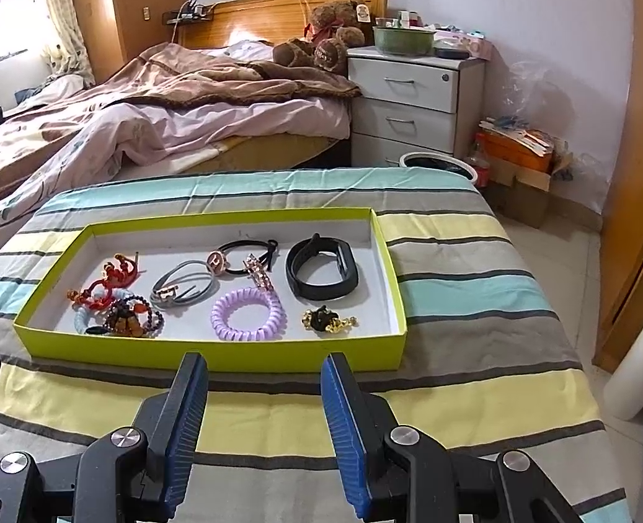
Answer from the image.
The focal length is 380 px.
Prompt: What's the distance to the point at (325, 26) from the camera position?
Response: 1.32 m

Prompt: does the point at (316, 103) sit closer to the lens than the point at (161, 81) does
True or false?
Response: true

Prompt: In this photo, does the point at (153, 54) lie less than 0.9 m from the point the shot was taken from? True or false?
Response: false

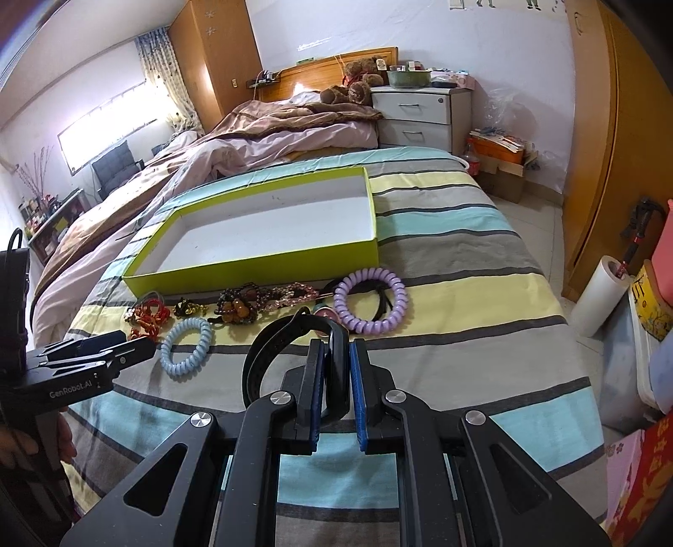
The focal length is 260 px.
Prompt: What's the distance to the point at (378, 261) from the camera position?
Response: 0.19 m

Prompt: does the point at (254, 357) sit closer to the lens than the point at (513, 106) does
True or false?
Response: true

Prompt: In this photo, does the point at (474, 305) lie less than 0.12 m from the point the shot was taken from? True or false?
Response: false

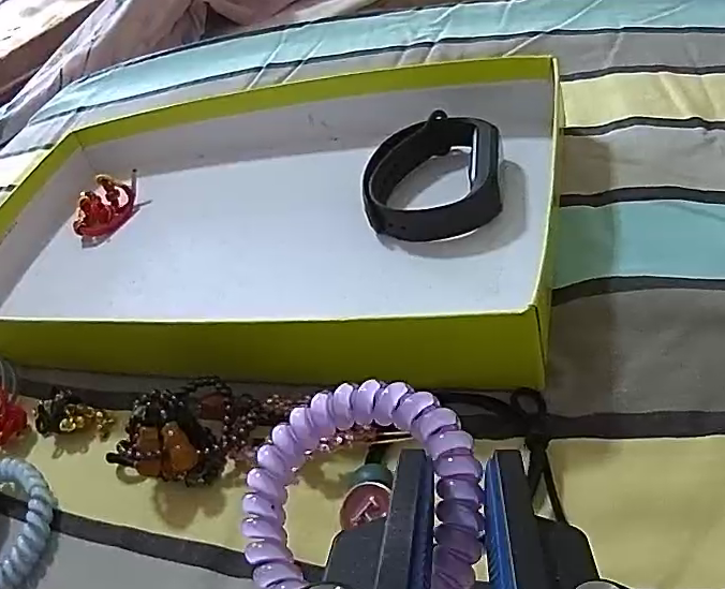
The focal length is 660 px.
Prompt: What's the distance to the point at (710, 471) from the camera position?
Response: 0.15 m

Prompt: does the point at (683, 421) sit closer to the lens than the point at (353, 307) does
True or false?
Response: true

Prompt: In this photo, does the point at (350, 550) lie less than 0.04 m from the point the shot was taken from? True or false?
Response: false

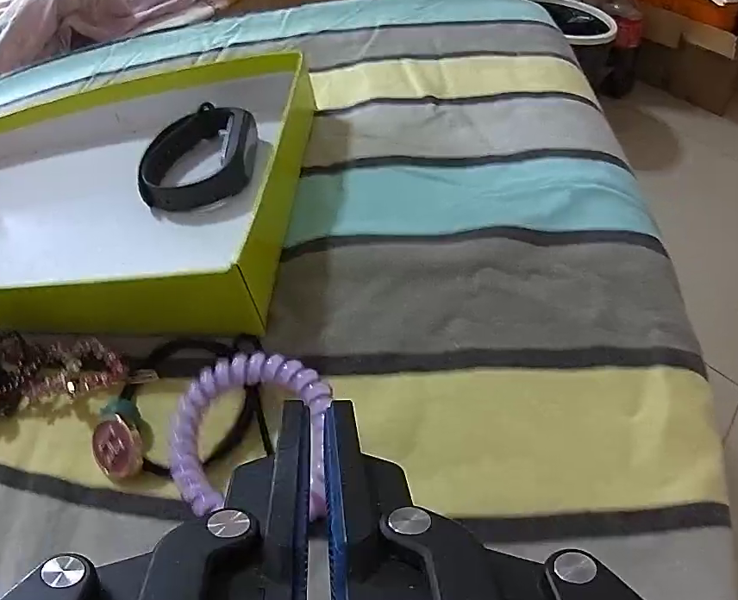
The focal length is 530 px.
Prompt: What's the distance to the point at (531, 412) from the camera position?
Response: 0.15 m

Prompt: does the point at (567, 215) sit closer to the lens than the point at (297, 594) does
True or false?
Response: false

Prompt: In this photo, does the point at (486, 422) lie less than 0.076 m from the point the shot was taken from? True or false?
Response: false

